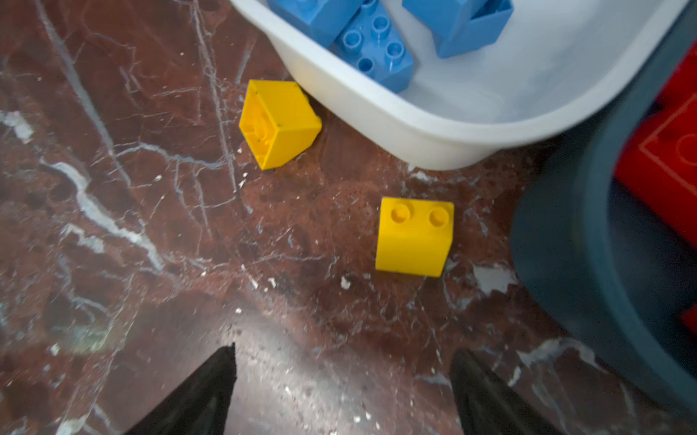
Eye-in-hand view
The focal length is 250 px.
- open gripper how much for the small yellow lego seen at column 279, row 121, in millimetres?
= 43
- Estimate depth: the white tub. (in millimetres)
= 134
